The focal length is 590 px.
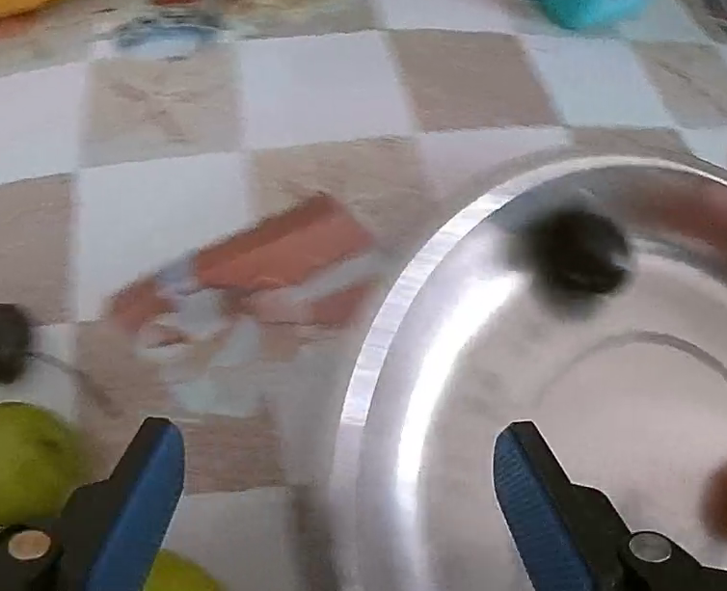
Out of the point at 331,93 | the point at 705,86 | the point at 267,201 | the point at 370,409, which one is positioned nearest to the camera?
the point at 370,409

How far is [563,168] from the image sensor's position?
7.44 inches

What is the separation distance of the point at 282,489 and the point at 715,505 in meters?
0.155

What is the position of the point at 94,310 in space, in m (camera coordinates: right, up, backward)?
(-0.092, -0.006, -0.188)

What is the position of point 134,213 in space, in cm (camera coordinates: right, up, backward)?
(-8.3, 2.9, -20.3)

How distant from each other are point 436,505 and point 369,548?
0.032 meters

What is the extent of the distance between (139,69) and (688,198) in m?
0.232

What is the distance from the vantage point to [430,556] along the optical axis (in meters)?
0.166

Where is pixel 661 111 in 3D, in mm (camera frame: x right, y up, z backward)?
(145, 87, -250)

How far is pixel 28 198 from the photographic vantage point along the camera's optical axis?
20.1 centimetres

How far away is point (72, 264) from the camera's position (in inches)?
7.59

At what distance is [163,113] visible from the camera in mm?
221

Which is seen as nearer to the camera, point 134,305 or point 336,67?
point 134,305

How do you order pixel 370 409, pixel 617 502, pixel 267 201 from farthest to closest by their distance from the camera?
pixel 267 201 → pixel 617 502 → pixel 370 409

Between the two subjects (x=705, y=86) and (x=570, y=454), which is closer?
(x=570, y=454)

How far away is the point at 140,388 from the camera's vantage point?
0.591 ft

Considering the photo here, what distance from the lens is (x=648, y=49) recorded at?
0.269 m

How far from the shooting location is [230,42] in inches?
9.41

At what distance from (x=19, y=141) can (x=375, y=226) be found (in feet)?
0.497

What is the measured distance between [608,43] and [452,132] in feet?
0.384

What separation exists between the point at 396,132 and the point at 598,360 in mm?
115

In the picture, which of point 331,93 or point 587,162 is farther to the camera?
point 331,93

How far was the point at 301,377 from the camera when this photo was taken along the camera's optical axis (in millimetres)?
187
